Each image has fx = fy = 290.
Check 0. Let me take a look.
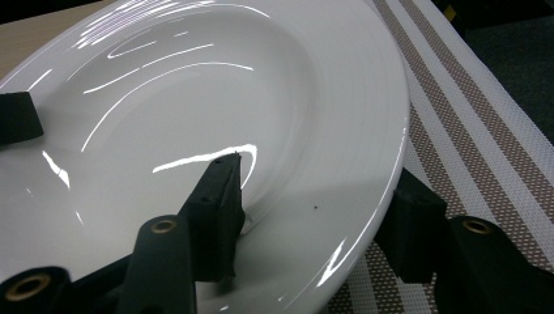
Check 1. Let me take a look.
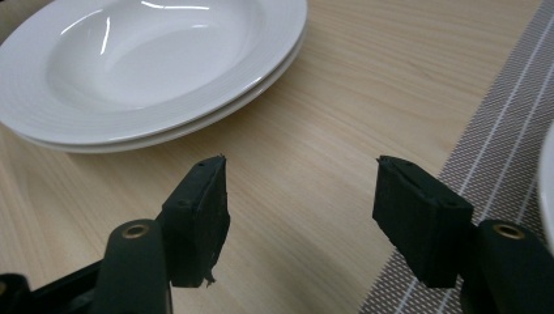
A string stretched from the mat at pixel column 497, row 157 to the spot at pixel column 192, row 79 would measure 19.8 cm.
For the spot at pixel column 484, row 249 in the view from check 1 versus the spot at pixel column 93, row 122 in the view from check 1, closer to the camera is the spot at pixel column 484, row 249 in the view from check 1.
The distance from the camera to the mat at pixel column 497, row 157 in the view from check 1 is 15.3 cm.
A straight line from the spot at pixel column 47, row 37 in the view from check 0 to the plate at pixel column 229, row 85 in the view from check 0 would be 43.7 cm long.
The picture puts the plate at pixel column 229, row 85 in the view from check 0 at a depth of 15.8 cm.
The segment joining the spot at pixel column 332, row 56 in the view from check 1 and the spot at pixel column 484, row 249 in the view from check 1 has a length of 18.5 cm.
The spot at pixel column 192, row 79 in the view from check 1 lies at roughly 20.8 cm from the camera.
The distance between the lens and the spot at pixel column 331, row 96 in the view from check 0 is 9.3 cm.
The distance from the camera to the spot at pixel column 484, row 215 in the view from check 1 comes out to 13.6 cm.
